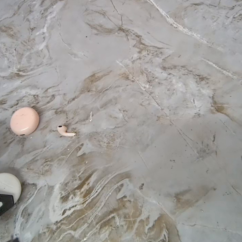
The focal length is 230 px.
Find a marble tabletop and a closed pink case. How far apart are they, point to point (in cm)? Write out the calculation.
Marble tabletop: at (236, 95), depth ≈ 37.6 cm
Closed pink case: at (24, 121), depth ≈ 39.7 cm
Offset in the image plane ≈ 36.0 cm
Depth offset = 39.7 - 37.6 = 2.1 cm
Straight-line distance = √(offset in the image plane² + depth offset²) = √(36.0² + 2.1²) = 36.1 cm
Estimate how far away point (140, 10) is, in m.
0.495
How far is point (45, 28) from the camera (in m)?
0.519
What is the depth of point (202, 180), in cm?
32.8
